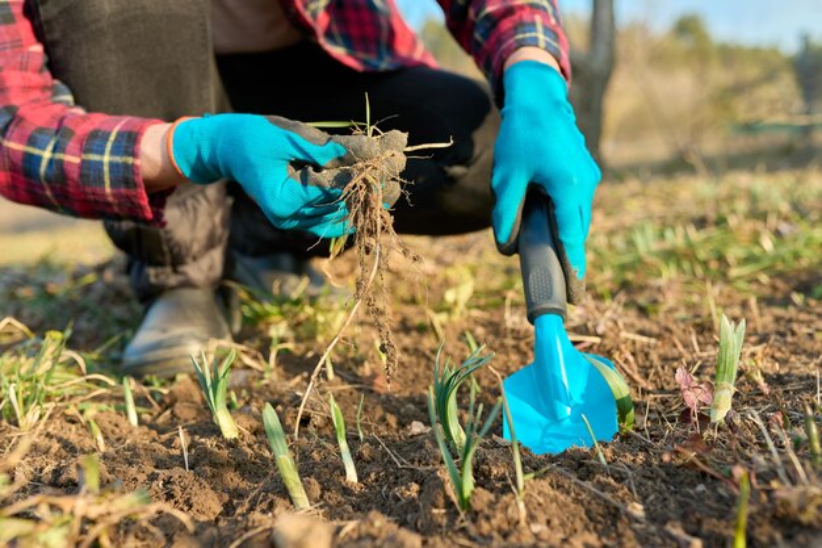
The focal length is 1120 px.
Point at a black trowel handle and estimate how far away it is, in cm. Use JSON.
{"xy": [540, 260], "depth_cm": 97.7}
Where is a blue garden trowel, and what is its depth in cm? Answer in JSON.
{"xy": [556, 359], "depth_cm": 96.4}
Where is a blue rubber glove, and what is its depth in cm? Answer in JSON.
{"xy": [544, 166], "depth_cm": 98.8}
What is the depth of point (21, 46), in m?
1.05
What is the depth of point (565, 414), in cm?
95.2
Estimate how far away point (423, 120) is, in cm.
120.6
